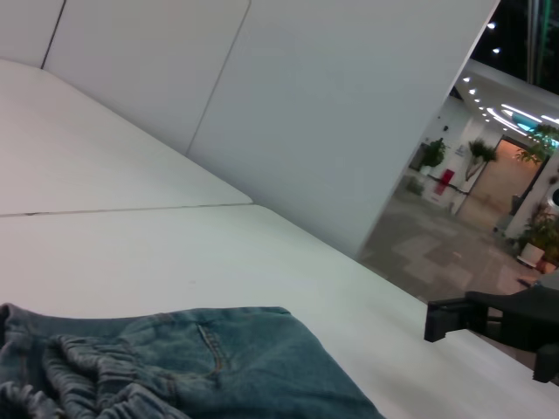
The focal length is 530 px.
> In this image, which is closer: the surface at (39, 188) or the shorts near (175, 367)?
shorts near (175, 367)
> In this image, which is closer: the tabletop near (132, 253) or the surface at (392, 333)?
tabletop near (132, 253)
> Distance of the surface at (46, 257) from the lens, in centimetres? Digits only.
45.1
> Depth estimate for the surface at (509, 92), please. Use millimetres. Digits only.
4679
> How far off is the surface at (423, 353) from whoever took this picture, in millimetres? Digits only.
637
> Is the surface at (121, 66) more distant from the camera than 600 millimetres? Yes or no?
Yes
